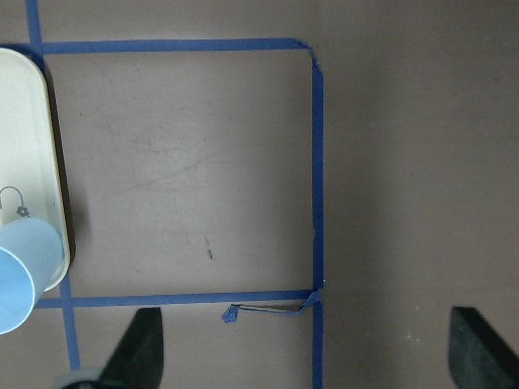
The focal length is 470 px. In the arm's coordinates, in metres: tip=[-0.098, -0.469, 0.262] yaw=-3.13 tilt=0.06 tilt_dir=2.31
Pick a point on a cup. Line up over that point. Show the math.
Cup: pixel (0, 271)
Going straight down, the gripper lands at: (277, 164)
Offset right in the picture ≈ -0.248 m
Offset up in the picture ≈ -0.085 m
Picture right, in the arm's axes = (cos(yaw), sin(yaw)) = (cos(-3.13), sin(-3.13)) = (-1.000, -0.012)
Picture up, in the arm's axes = (-sin(yaw), cos(yaw)) = (0.012, -1.000)
Move = offset right * picture right + offset up * picture up = -0.248 * (-1.000, -0.012) + (-0.085) * (0.012, -1.000) = (0.247, 0.088) m
Goal = tip + move = (-0.098, -0.469) + (0.247, 0.088) = (0.149, -0.381) m
Distance to move = sqrt(0.247^2 + 0.088^2) = 0.262 m
Lined up before the move (within 0.02 m)? 0.262 >= 0.02, so no
